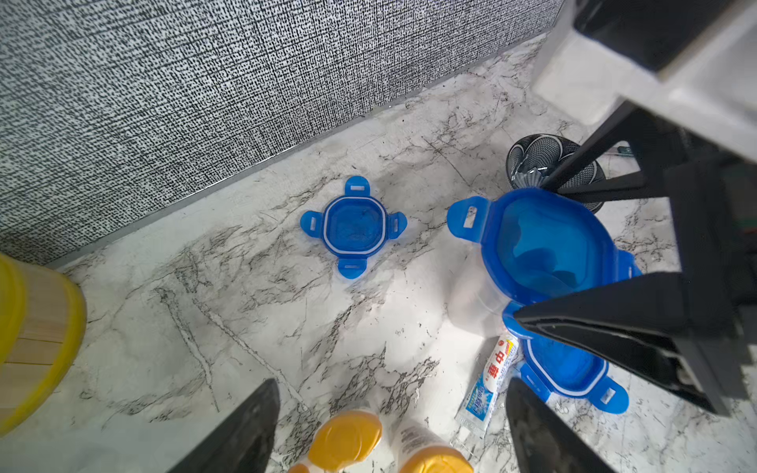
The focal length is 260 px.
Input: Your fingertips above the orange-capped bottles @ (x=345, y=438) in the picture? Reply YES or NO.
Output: YES.
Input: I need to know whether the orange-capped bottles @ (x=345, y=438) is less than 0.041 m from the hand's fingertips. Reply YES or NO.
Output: NO.
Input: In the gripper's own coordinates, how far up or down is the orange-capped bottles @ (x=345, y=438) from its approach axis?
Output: Down 0.068 m.
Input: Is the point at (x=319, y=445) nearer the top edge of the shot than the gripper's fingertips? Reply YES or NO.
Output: NO.
